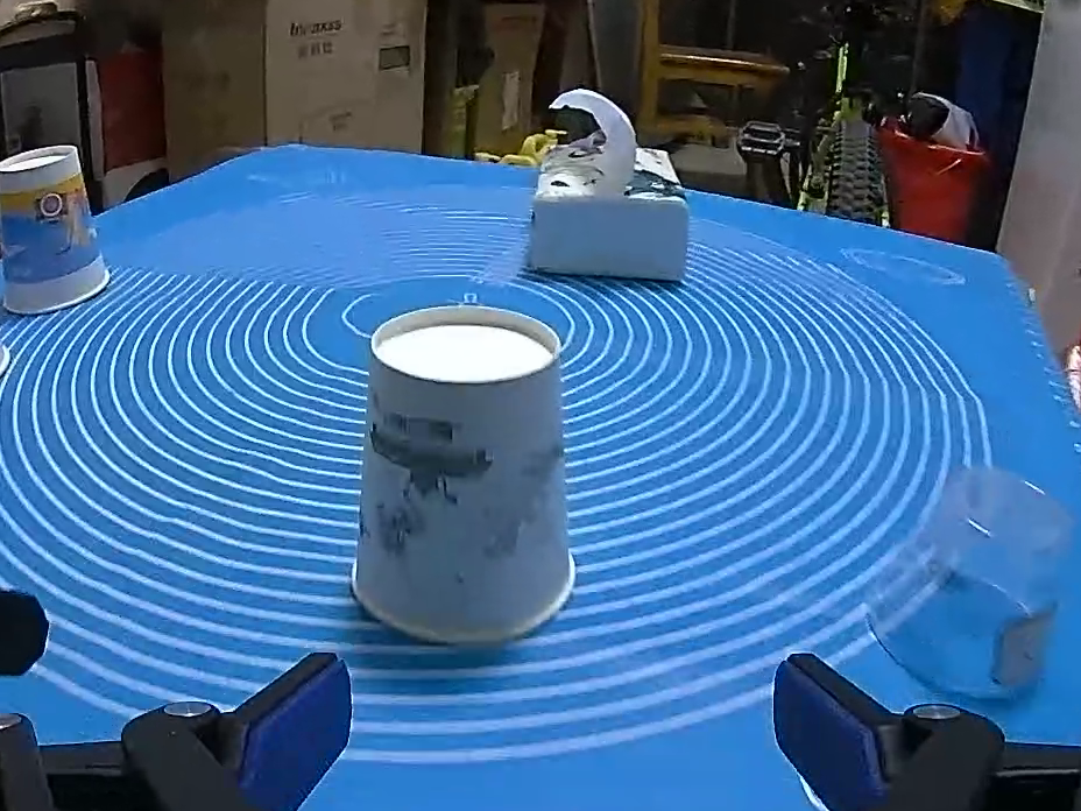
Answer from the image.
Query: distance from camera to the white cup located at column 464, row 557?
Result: 23.8 centimetres
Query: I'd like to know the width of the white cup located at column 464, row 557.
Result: 5.6 centimetres
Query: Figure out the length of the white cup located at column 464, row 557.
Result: 9.8 centimetres
